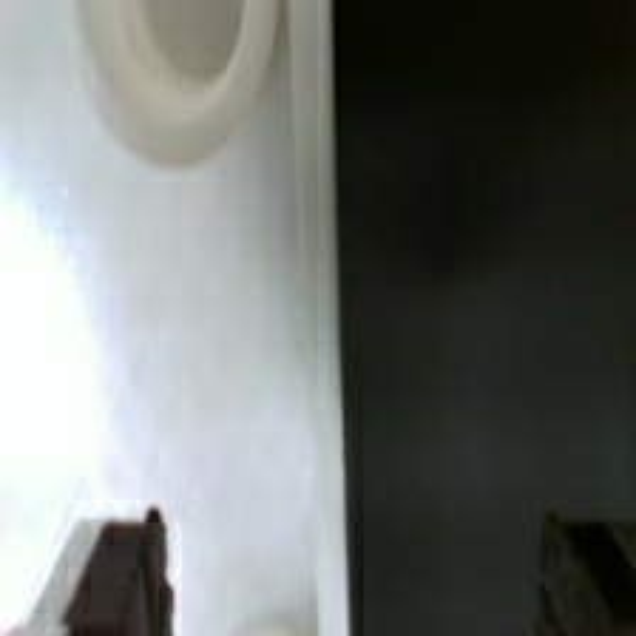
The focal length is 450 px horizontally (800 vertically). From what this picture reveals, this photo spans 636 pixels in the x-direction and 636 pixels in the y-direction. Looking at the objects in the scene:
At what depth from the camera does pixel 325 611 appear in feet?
0.443

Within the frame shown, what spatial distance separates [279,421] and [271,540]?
22 mm

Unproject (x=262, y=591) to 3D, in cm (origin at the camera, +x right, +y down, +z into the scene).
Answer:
(-1.8, 4.6, 13.3)

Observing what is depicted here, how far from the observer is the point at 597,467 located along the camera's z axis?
0.128 meters

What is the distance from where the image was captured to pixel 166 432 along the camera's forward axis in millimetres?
120

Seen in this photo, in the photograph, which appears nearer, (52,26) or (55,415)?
(52,26)

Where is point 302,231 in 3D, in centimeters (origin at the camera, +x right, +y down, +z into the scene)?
(-0.5, -1.1, 10.9)

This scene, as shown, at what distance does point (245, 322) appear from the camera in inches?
4.48

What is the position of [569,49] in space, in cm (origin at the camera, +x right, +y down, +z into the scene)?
(5.6, -3.4, 10.2)

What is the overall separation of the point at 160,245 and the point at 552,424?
0.352 ft

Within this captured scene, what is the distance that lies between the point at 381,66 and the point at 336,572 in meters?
0.081

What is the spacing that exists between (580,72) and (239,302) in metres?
0.086

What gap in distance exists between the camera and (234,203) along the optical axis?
106mm

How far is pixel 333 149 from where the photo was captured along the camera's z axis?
0.105 metres

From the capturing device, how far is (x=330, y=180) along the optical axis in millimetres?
107

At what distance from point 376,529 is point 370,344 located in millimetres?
33

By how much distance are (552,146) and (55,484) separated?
0.137 m

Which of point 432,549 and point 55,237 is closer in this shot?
point 55,237

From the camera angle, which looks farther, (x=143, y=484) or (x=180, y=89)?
(x=143, y=484)

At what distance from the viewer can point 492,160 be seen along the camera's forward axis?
107 millimetres

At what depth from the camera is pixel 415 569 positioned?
0.134m
